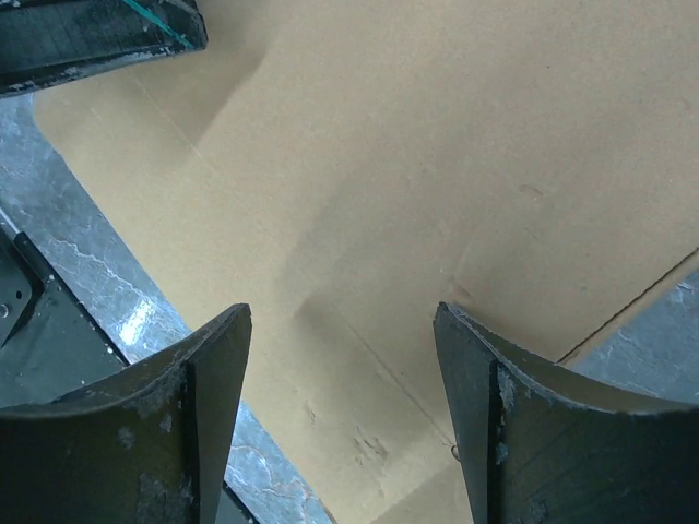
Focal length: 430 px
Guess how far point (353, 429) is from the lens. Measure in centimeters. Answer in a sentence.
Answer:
Point (353, 429) is at a depth of 16.6 centimeters.
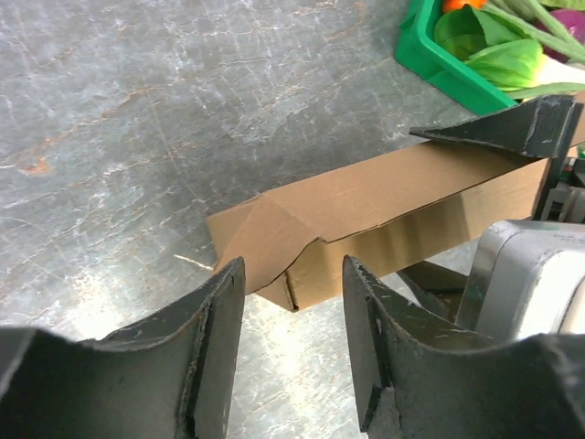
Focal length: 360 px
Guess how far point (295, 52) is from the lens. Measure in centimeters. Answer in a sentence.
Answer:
Point (295, 52) is at a depth of 39.6 centimeters.
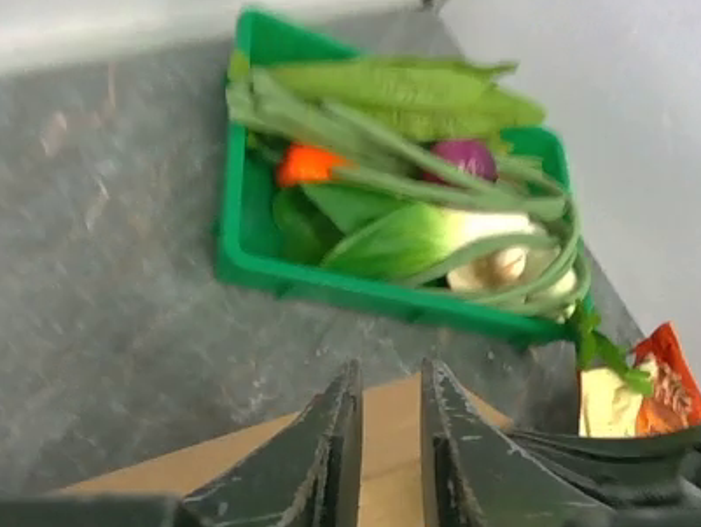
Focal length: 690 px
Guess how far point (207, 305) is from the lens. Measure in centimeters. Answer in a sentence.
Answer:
Point (207, 305) is at a depth of 52.4 centimeters.
